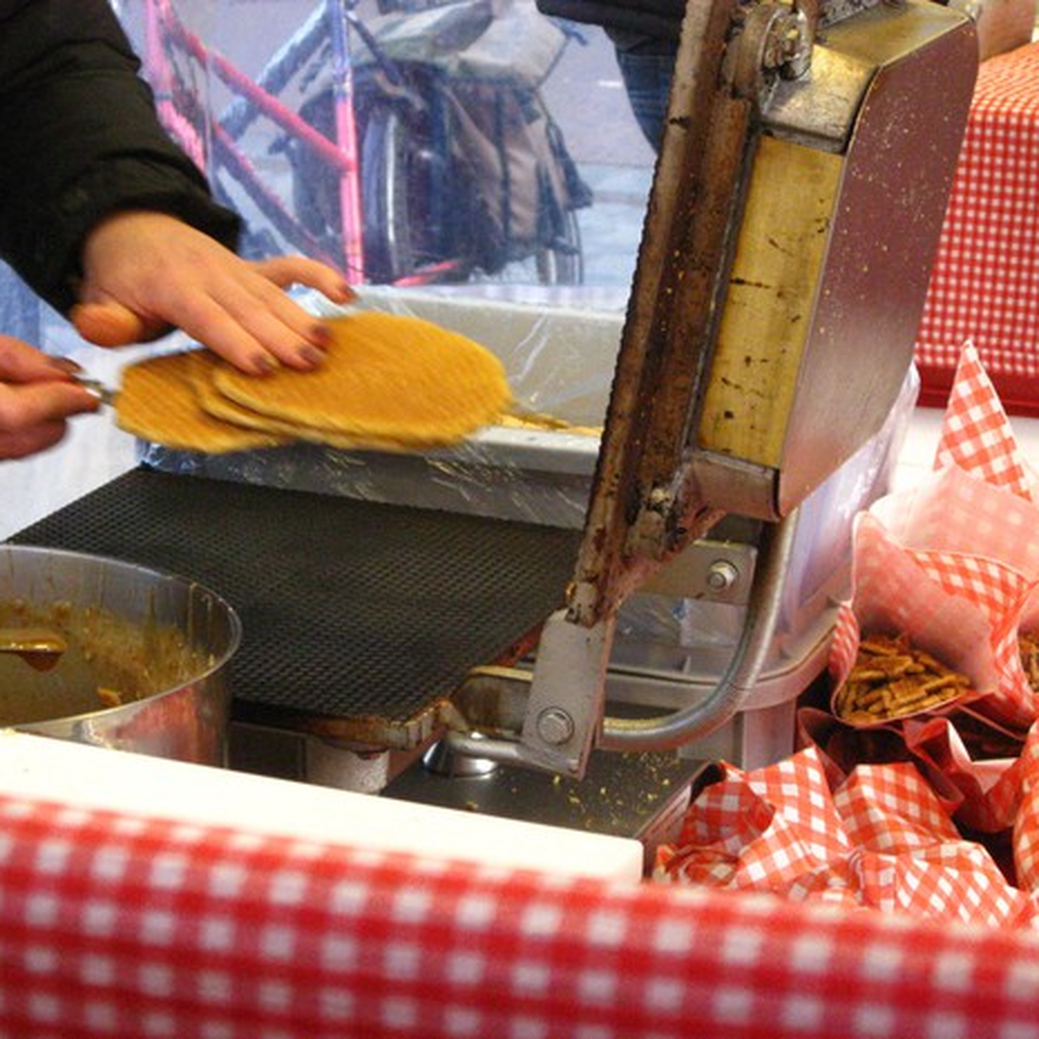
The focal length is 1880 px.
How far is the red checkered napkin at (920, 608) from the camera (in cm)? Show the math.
Edges: (870, 515), (870, 726)
Actual span ≈ 16.6 cm
Apparent span = 726 − 515 = 211 px
Depth = focal length × actual span / apparent span = 1880 × 16.6 / 211 = 147.9 cm
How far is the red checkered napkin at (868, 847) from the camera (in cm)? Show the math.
Edges: (654, 861), (1038, 916)
Actual span ≈ 25.5 cm
Apparent span = √((1038 − 654)² + (916 − 861)²) = 388 px
Depth = focal length × actual span / apparent span = 1880 × 25.5 / 388 = 123.6 cm
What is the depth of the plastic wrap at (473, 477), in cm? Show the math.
Edges: (140, 446), (586, 510)
Actual span ≈ 33.5 cm
Apparent span = √((586 − 140)² + (510 − 446)²) = 451 px
Depth = focal length × actual span / apparent span = 1880 × 33.5 / 451 = 139.6 cm
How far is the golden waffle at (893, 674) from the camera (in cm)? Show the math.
Edges: (838, 688), (971, 688)
Actual span ≈ 10.4 cm
Apparent span = 971 − 838 = 133 px
Depth = focal length × actual span / apparent span = 1880 × 10.4 / 133 = 147.0 cm
